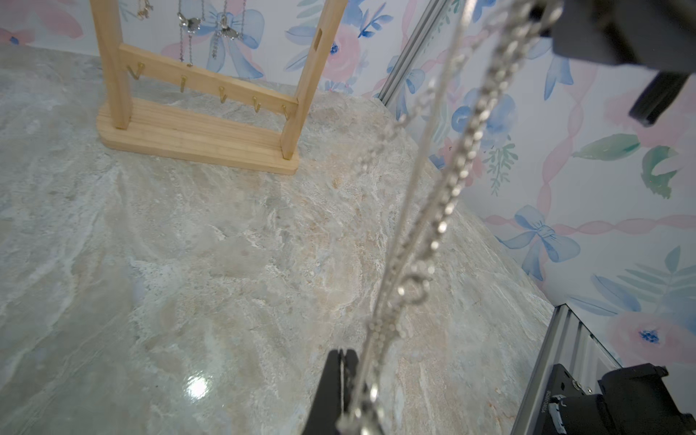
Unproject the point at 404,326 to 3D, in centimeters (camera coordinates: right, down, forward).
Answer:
(8.3, 13.4, 33.2)

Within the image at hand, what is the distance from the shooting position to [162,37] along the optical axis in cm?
40.1

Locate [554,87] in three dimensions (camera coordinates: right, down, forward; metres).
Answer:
(0.443, -0.262, 0.507)

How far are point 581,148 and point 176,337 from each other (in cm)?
73.4

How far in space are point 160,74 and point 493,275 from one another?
62.0cm

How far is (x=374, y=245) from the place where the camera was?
39.2cm

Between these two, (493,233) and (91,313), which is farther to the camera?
(493,233)

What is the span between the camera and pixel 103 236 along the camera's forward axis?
23.5cm

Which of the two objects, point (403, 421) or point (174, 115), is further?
point (174, 115)

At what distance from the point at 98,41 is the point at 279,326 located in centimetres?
31.7

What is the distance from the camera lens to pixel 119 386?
18.6 cm

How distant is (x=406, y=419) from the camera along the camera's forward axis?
0.265m

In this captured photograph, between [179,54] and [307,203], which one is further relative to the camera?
[179,54]

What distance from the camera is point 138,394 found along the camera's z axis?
0.188 metres

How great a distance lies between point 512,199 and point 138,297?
0.726 meters

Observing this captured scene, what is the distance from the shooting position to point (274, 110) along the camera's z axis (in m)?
0.345

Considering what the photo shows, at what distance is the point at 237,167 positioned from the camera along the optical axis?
0.357 m

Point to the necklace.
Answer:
(461, 170)
